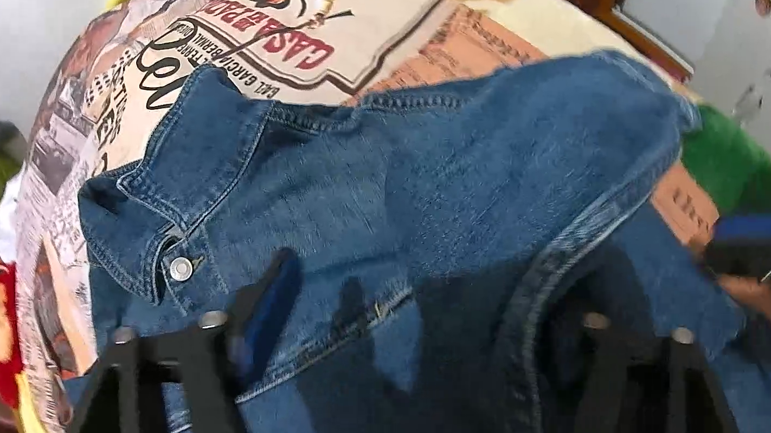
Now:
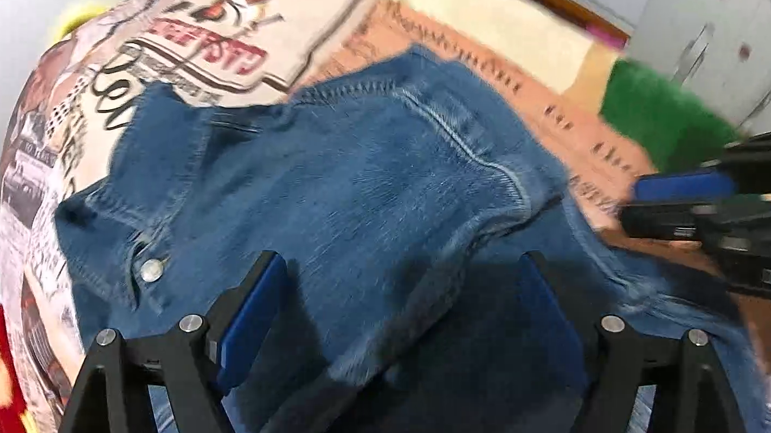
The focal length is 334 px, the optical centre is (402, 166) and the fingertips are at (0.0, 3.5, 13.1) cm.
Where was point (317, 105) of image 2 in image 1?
[389, 113]
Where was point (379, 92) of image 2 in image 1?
[461, 109]
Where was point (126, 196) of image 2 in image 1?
[162, 184]
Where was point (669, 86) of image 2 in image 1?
[742, 137]
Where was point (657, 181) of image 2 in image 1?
[741, 222]
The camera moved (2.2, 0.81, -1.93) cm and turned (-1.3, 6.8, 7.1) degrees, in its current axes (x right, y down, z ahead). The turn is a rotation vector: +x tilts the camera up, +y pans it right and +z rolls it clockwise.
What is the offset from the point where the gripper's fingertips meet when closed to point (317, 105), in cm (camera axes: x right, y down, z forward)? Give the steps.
Match in image 1: (389, 113)
Lens distortion: too large to triangulate
Estimated depth ≈ 23.0 cm
Right of the camera ≈ -6.0 cm
Down from the camera ≈ -4.4 cm
From the fingertips = (right, down, depth) - fingertips = (-6.0, -4.4, 23.0) - (0.0, 3.5, 13.1) = (-6.0, -7.9, 9.9) cm
Between the fingers? no
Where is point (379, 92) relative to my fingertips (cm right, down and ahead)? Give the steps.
Match in image 1: (461, 109)
Lens distortion: small
Without the rotation = (461, 109) rotated by (1.3, -6.8, -7.1) degrees = (413, 98)
Shift in x = 413 - 379 = 34 px
Pixels from centre = 413 - 402 = 11 px
Depth = (focal length · move right - pixels from centre · move ahead) / shift = (334 · 2.2 - 11 · (-1.93)) / 34 = (734.8 - (-21.23)) / 34 = 756.03 / 34 = 22.2 cm
Right of the camera ≈ -1.6 cm
Down from the camera ≈ -5.1 cm
From the fingertips = (right, down, depth) - fingertips = (-1.6, -5.1, 22.2) - (0.0, 3.5, 13.1) = (-1.6, -8.6, 9.1) cm
Between the fingers? no
